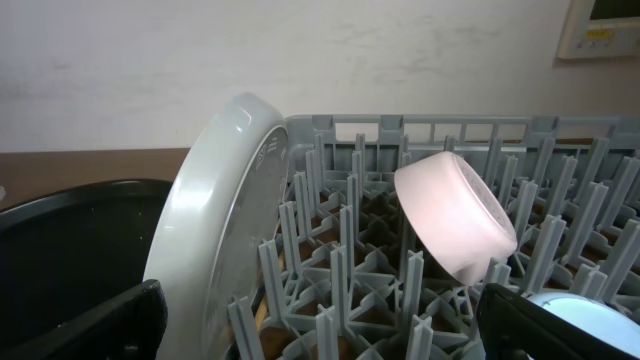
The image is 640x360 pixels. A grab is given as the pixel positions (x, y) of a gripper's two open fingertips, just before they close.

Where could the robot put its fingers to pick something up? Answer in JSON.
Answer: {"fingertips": [[506, 238], [591, 259]]}

